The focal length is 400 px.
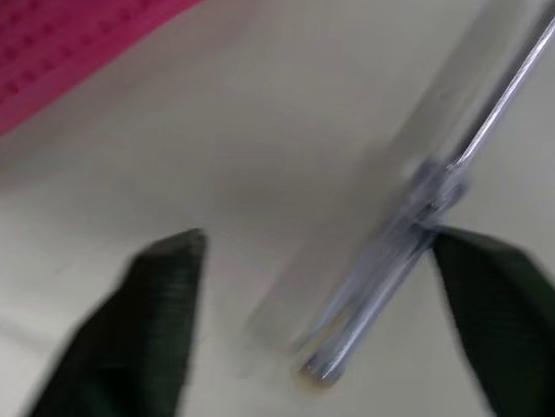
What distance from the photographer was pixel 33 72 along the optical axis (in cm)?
8.3

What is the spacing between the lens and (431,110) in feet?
0.314

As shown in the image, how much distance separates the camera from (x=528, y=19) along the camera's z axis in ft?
0.293

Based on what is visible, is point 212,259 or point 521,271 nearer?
point 521,271

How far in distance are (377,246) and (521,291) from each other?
38mm

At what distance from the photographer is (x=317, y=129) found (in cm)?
9.8

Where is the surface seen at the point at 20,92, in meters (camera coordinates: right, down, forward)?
(-0.055, -0.025, 0.086)

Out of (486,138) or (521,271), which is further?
(486,138)

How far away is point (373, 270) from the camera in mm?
102

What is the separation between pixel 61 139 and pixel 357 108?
72 millimetres

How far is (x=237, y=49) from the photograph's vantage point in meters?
0.093

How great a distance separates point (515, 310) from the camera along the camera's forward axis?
0.069 m

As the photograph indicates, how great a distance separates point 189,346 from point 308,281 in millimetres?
34

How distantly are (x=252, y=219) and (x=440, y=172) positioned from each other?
47 millimetres

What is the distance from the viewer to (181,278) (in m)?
0.081

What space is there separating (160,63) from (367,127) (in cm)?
5.1

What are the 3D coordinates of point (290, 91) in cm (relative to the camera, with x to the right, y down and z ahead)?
(0.3, -2.8, 9.6)

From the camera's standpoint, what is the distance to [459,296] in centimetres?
8.7

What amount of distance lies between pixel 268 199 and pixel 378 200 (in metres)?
0.027

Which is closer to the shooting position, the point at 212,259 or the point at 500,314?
the point at 500,314

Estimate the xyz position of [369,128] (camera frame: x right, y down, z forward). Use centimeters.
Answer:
(2.3, -2.0, 9.8)
